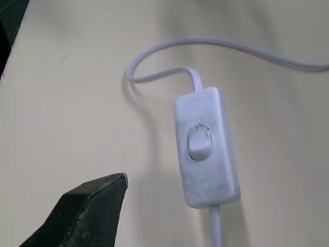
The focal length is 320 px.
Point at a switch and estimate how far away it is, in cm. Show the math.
Location: (205, 149)
Edges: (188, 142), (212, 142)
Size in pixels = 212 - 188 = 24 px
Actual size ~ 1.2 cm
Depth = focal length * actual size / size in pixels = 320 * 1.2 / 24 = 16.0 cm
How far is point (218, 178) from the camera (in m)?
0.144
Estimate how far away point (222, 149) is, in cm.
14.7
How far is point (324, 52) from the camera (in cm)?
27.6
